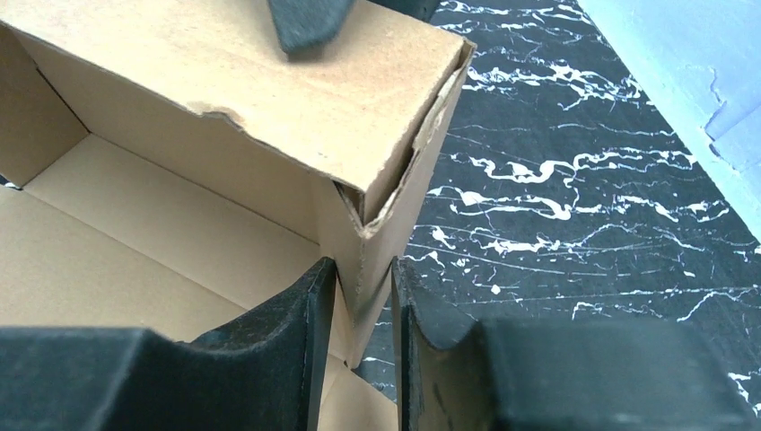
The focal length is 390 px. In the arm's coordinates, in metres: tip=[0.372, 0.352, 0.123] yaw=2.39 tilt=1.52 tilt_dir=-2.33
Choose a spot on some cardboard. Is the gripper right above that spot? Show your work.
Cardboard: pixel (214, 162)
Spot straight below the gripper: (344, 343)
Gap right in the image ≈ -0.084 m
Gap up in the image ≈ 0.093 m
Image right, in the arm's axes = (cos(yaw), sin(yaw)) = (cos(2.39), sin(2.39)) = (-0.731, 0.683)
Image up, in the arm's axes = (-sin(yaw), cos(yaw)) = (-0.683, -0.731)
Move = gap right × image right + gap up × image up = -0.084 × (-0.731, 0.683) + 0.093 × (-0.683, -0.731) = (-0.002, -0.125) m
New position = tip + move = (0.372, 0.352) + (-0.002, -0.125) = (0.370, 0.227) m
Length of the move = √((-0.002)² + (-0.125)²) = 0.125 m
Lined up (within 0.02 m)? 0.125 ≥ 0.02, so no
